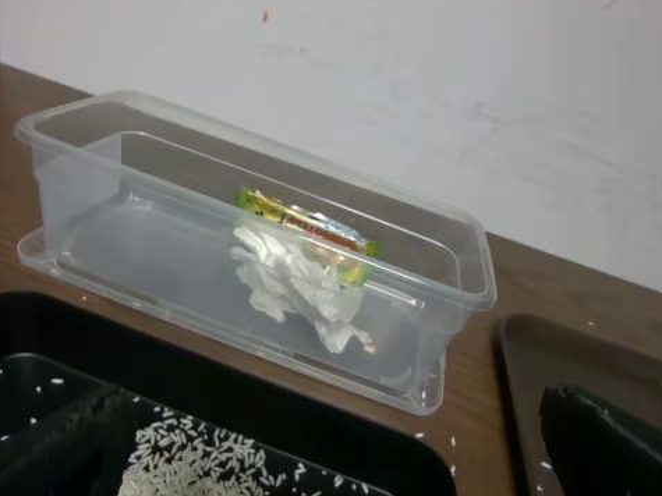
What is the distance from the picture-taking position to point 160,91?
59.5cm

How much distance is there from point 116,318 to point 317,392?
0.480 ft

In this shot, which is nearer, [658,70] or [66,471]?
[66,471]

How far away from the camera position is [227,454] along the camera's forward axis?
0.250 meters

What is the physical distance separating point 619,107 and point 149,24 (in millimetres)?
573

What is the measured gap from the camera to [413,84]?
543 mm

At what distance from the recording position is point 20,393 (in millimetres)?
246

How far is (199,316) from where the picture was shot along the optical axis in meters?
0.323

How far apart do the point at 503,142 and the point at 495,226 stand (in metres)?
0.117

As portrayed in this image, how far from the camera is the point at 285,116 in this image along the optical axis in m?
0.586

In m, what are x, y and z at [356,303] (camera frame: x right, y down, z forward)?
(0.016, 0.034, 0.283)

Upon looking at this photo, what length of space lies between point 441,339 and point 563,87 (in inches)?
15.37

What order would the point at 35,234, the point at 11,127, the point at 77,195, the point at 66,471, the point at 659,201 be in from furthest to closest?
1. the point at 659,201
2. the point at 11,127
3. the point at 35,234
4. the point at 77,195
5. the point at 66,471

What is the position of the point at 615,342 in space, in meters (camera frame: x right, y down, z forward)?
(0.303, 0.100, 0.475)

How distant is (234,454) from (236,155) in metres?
0.241

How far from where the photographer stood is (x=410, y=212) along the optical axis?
38.6 cm

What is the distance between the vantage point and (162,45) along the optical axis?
1.857 ft

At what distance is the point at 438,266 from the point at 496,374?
10.1cm

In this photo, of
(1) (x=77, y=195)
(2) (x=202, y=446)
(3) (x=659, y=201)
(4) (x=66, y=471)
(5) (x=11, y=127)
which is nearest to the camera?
(4) (x=66, y=471)

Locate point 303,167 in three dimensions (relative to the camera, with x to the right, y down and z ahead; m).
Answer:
(-0.023, -0.068, 0.384)

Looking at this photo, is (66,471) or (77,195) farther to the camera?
(77,195)

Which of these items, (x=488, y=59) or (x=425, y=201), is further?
(x=488, y=59)

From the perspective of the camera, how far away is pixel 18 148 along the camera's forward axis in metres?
0.457
